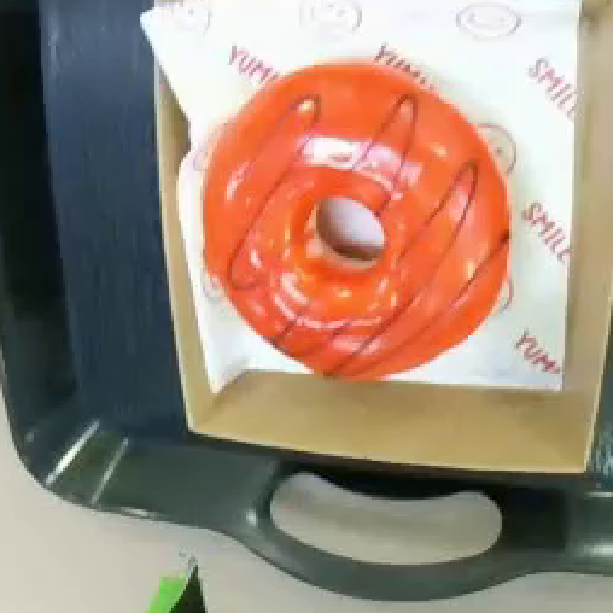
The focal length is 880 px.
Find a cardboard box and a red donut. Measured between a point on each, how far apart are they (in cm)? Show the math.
Cardboard box: pixel (503, 430), depth: about 28.5 cm
Red donut: pixel (358, 131), depth: about 23.1 cm
Offset across the image: about 9.5 cm
Depth offset = 28.5 - 23.1 = 5.4 cm
Distance = sqrt(offset across the image^2 + depth offset^2) = sqrt(9.5^2 + 5.4^2) = 10.9 cm
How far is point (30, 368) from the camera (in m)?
0.306
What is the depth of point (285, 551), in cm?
30.7
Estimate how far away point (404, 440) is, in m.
0.284
